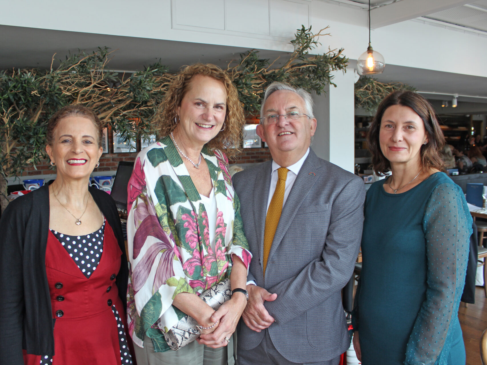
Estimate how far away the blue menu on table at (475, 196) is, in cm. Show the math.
Edge pixels: (477, 183), (477, 206)
True size ≈ 33.0 cm
Apparent size = 206 - 183 = 23 px
Focal length ≈ 360 px
Distance = focal length · true size / apparent size = 360 · 33.0 / 23 = 516.5 cm
